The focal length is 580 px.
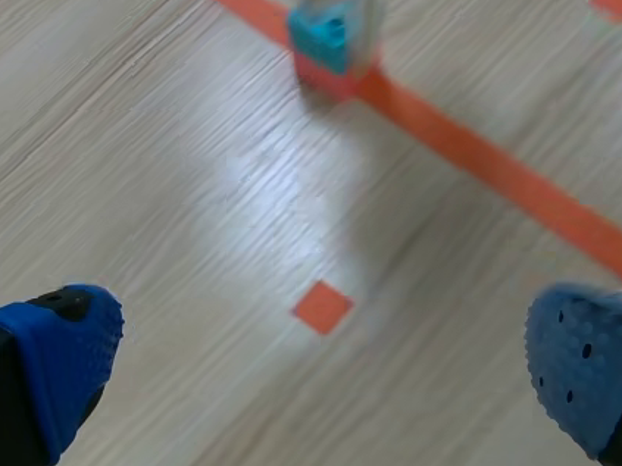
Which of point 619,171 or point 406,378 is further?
point 619,171

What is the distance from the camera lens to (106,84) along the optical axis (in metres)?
0.320

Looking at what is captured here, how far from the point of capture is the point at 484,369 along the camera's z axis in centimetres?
23.6

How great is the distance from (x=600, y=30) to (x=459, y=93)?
0.077 meters

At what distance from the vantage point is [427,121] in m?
0.287

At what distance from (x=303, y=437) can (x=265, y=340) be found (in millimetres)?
45

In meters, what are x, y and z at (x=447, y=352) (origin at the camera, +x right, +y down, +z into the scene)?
(0.057, 0.050, 0.240)

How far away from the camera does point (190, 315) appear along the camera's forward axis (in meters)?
0.259

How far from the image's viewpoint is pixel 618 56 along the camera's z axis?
291 mm

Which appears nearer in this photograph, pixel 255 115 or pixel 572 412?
pixel 572 412

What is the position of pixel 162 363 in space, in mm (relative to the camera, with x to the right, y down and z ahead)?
(-66, 58, 250)

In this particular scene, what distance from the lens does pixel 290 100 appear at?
30.1cm

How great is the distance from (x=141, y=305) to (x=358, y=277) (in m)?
0.100

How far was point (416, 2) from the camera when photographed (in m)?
0.319

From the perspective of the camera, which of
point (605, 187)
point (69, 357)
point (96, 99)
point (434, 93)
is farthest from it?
point (96, 99)

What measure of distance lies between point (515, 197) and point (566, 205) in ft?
0.072

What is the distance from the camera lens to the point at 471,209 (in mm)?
266

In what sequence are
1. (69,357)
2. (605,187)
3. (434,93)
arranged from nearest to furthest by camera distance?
1. (69,357)
2. (605,187)
3. (434,93)

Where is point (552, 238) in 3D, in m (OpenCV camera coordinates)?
(0.104, 0.003, 0.256)

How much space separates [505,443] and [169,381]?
0.463ft

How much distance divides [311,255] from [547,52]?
0.155 meters

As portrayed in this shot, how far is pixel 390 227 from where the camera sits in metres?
0.266

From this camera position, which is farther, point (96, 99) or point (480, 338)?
point (96, 99)
